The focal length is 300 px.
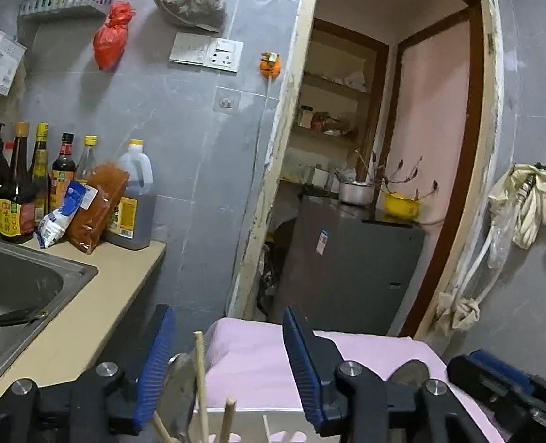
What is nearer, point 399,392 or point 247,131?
point 399,392

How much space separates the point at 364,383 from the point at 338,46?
2351 mm

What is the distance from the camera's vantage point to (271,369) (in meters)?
0.376

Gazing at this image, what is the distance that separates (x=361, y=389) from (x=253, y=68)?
0.740m

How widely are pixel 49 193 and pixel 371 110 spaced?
199.5 cm

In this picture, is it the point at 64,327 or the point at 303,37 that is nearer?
the point at 64,327

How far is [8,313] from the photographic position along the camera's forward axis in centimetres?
29.8

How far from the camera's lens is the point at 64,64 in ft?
1.923

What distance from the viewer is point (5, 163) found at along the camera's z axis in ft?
1.514

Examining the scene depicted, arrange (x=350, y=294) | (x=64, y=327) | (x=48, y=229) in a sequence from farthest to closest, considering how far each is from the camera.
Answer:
(x=350, y=294), (x=48, y=229), (x=64, y=327)

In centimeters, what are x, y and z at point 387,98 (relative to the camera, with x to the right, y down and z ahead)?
(83.7, -86.9, 189.1)

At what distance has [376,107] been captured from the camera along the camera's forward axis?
76.35 inches

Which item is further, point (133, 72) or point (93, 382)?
point (133, 72)

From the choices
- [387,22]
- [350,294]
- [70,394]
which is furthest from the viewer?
[387,22]

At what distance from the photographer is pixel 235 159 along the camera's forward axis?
72.2 cm

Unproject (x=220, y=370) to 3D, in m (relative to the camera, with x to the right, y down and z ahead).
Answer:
(-0.064, 0.195, 0.351)

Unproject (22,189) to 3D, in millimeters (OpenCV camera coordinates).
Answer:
(-525, -79, 466)

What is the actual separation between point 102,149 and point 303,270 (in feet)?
3.507

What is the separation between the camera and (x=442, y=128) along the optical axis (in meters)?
1.302

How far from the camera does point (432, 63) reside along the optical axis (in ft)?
4.537

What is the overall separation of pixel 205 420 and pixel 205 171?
2.078ft

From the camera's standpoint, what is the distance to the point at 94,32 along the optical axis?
1.903ft

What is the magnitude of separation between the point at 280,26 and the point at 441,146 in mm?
1065
